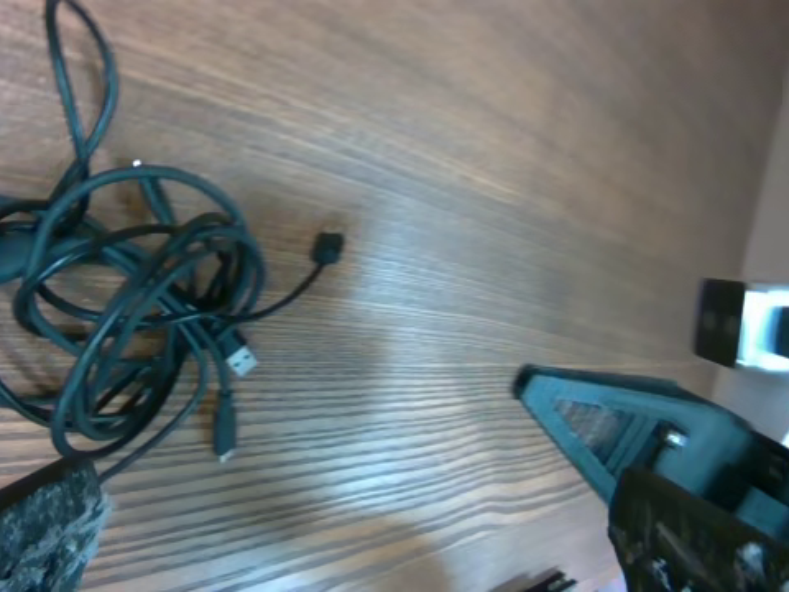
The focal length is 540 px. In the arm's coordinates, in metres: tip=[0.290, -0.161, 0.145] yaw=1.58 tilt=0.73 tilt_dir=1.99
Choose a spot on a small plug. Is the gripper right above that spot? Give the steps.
Small plug: at (224, 430)
Going straight down, the gripper lands at: (132, 337)
Error right in the image ≈ 0.048 m
Error up in the image ≈ -0.060 m
Image right, in the arm's axes = (cos(yaw), sin(yaw)) = (cos(1.58), sin(1.58)) = (-0.009, 1.000)
Image up, in the arm's axes = (-sin(yaw), cos(yaw)) = (-1.000, -0.009)
Move = error right * image right + error up * image up = 0.048 * (-0.009, 1.000) + (-0.060) * (-1.000, -0.009) = (0.060, 0.049) m
Target = tip + move = (0.290, -0.161) + (0.060, 0.049) = (0.350, -0.112) m
Distance to move = sqrt(0.060^2 + 0.049^2) = 0.077 m
Lined up (within 0.02 m)? 0.077 >= 0.02, so no
